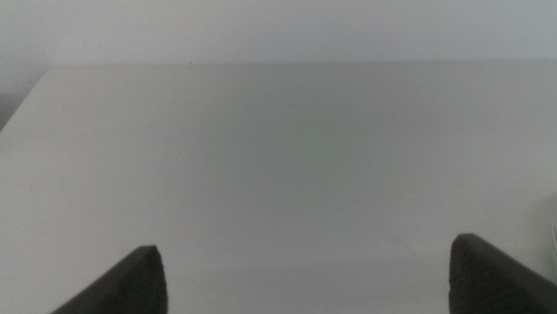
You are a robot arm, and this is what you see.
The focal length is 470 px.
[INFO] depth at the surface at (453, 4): 594 mm.
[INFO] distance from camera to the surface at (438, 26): 608 mm.
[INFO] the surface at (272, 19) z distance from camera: 585 mm.
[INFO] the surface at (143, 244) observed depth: 336 mm.
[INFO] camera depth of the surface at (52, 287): 304 mm.
